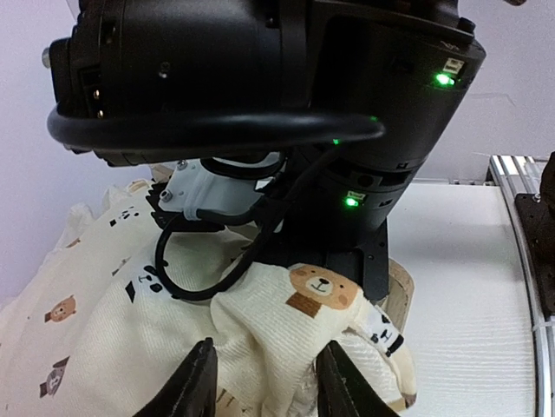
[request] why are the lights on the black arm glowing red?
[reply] They're not red, the lights on the arm are glowing green.
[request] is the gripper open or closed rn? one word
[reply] Open
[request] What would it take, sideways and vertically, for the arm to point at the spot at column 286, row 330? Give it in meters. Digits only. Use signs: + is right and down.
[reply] 0.006, -0.009
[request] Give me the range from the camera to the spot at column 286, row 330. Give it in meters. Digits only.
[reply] 0.094
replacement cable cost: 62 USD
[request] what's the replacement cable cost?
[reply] The replacement cable costs 62 USD.
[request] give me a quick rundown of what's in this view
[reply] A black robot arm with cables and small green lights stands over a white surface. Cream fabric printed with cartoon animal faces is bunched up around its base. Dark gripper fingers poke in from the bottom edge, and there's a metal rail or frame on the right.
